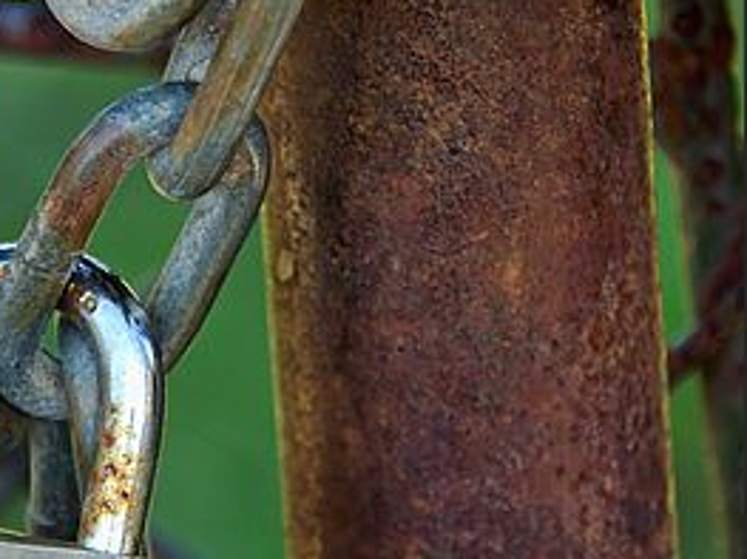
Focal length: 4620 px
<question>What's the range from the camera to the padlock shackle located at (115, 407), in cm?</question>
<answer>54.8 cm</answer>
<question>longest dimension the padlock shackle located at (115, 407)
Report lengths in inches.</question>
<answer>1.4 in</answer>
